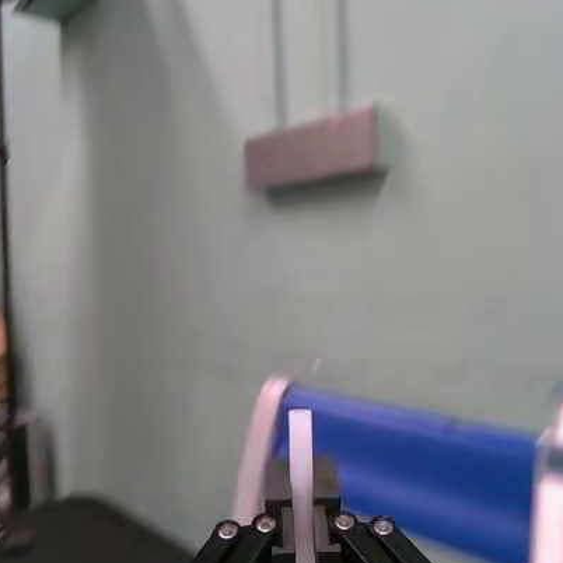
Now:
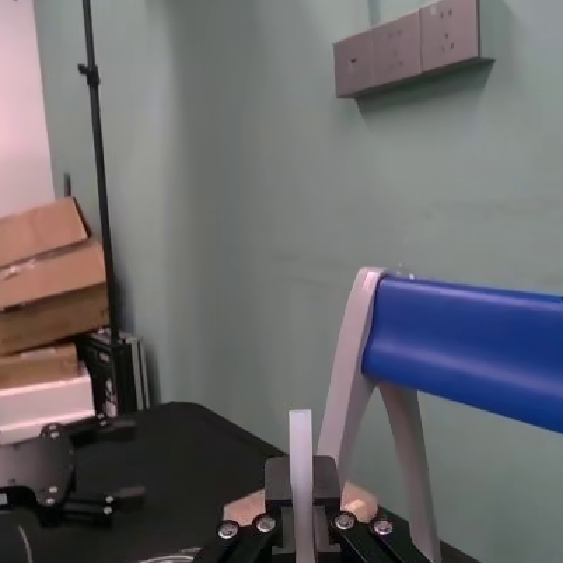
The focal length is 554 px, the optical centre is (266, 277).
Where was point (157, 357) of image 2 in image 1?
[58, 438]
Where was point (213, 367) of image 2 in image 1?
[117, 449]
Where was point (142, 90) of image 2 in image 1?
[53, 163]
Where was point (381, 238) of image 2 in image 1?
[288, 324]
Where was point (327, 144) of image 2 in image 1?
[237, 232]
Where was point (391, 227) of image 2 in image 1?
[298, 314]
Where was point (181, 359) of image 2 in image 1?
[83, 440]
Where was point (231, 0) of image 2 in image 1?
[148, 88]
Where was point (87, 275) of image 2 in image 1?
out of view
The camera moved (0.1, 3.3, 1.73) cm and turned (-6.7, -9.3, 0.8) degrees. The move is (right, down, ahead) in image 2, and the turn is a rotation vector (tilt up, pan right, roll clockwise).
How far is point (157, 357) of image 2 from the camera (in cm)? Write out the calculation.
In image 1: (58, 438)
Lens distortion: small
Corrected for the turn = (58, 438) rotated by (6.7, 9.3, -0.8) degrees = (161, 366)
Disparity in y = 366 - 357 = 9 px, too small to triangulate
Estimated depth ≈ 177.2 cm
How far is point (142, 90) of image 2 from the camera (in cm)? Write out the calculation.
In image 1: (53, 163)
Lens distortion: small
Corrected for the turn = (53, 163) rotated by (6.7, 9.3, -0.8) degrees = (144, 103)
Disparity in y = 103 - 90 = 13 px
Pixels from centre = 103 - 277 = -174 px
Depth = (focal length * move down - pixels from centre * move ahead) / disparity = (554 * 3.3 - (-174) * 1.73) / 13 = (1828.2 - (-301.02)) / 13 = 2129.22 / 13 = 163.8 cm
